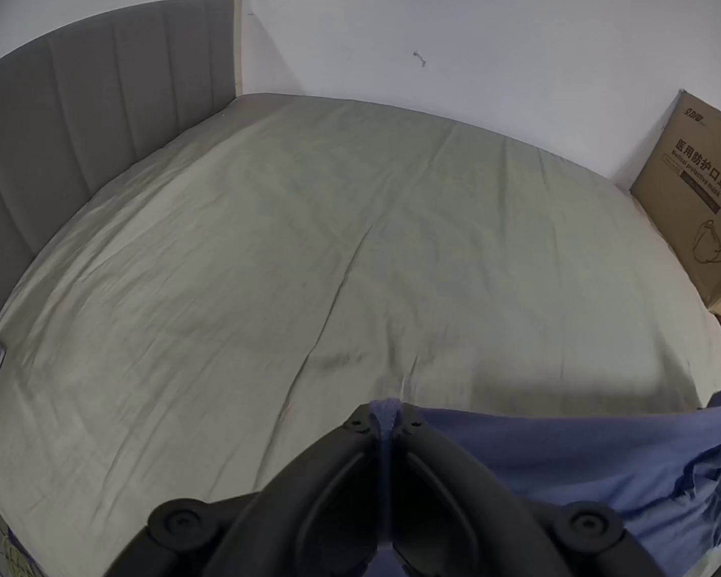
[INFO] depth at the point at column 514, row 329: 11 in
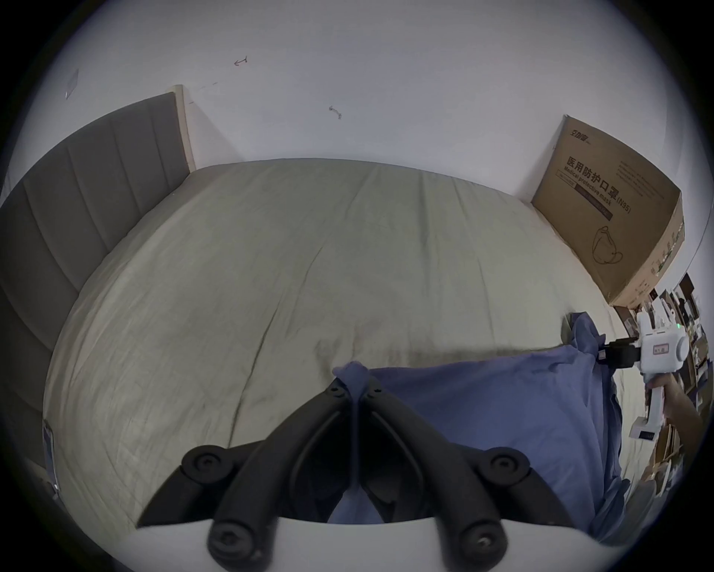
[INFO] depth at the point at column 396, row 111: 21 in
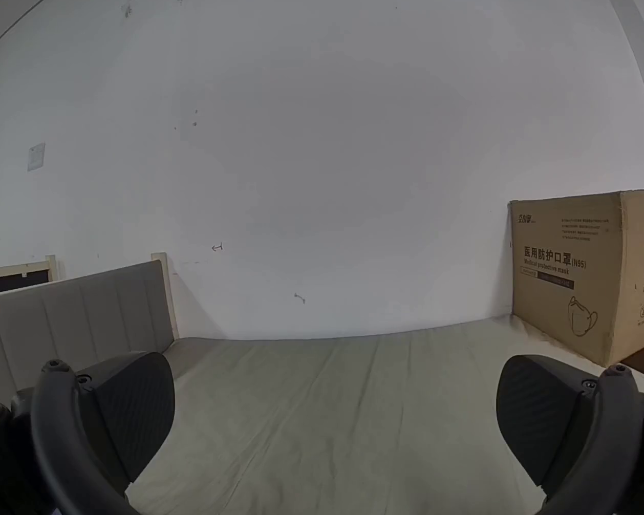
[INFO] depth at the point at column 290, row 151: 43 in
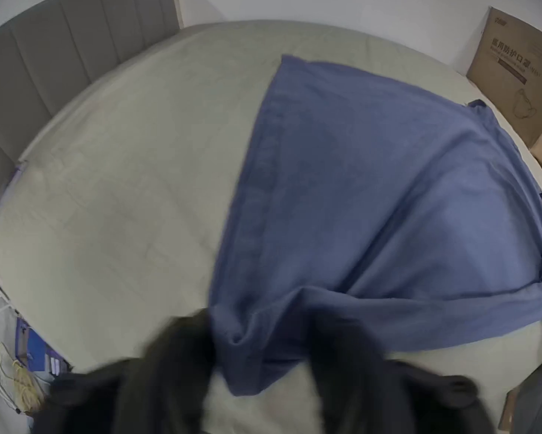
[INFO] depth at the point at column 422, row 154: 8 in
